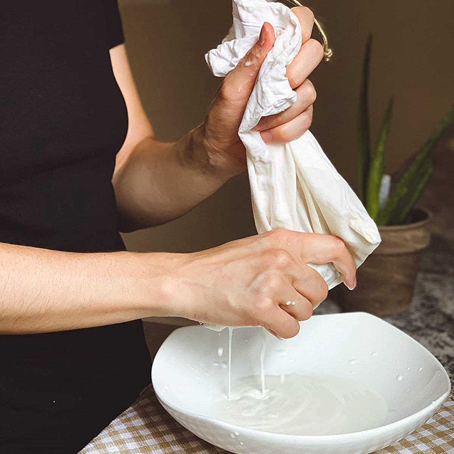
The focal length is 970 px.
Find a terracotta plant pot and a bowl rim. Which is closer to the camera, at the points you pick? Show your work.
Terracotta plant pot: pixel (389, 269), depth ~ 128.6 cm
Bowl rim: pixel (328, 436), depth ~ 75.9 cm
Comparison: 75.9 < 128.6
Answer: bowl rim
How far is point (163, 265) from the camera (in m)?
0.840
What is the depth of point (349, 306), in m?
1.331
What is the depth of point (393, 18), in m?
1.533
